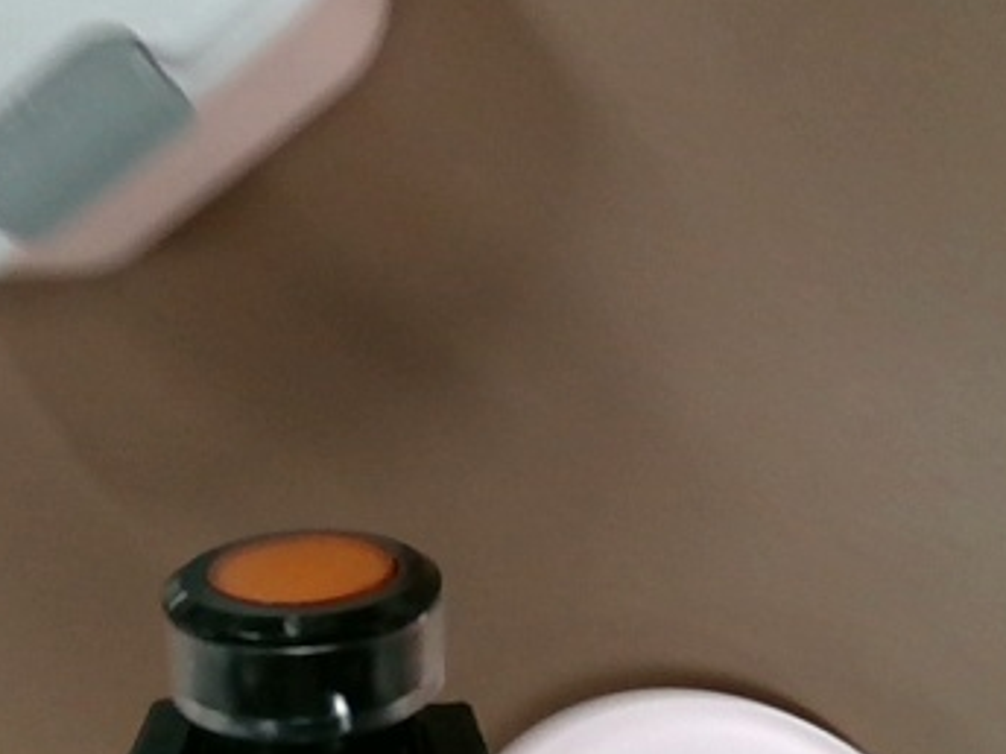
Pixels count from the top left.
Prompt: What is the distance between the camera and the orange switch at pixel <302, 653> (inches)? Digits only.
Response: 4.8

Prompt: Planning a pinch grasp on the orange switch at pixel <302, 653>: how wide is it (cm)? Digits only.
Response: 3.1

